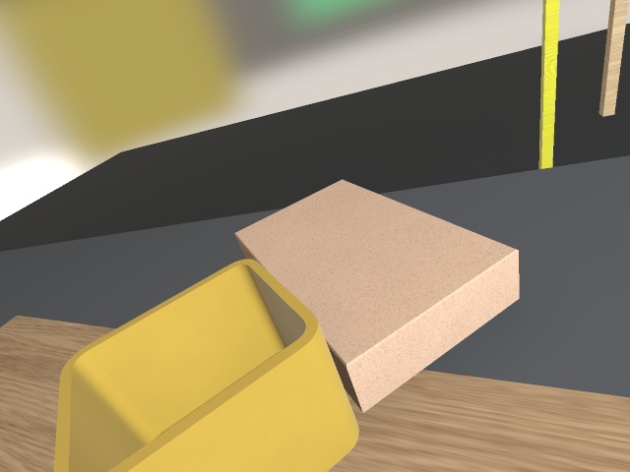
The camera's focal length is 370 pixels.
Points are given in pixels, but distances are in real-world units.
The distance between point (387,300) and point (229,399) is 9cm.
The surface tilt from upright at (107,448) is 0 deg.
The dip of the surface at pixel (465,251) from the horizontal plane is 0 deg.
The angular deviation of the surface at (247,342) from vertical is 0 deg.
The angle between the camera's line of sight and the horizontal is 29 deg.
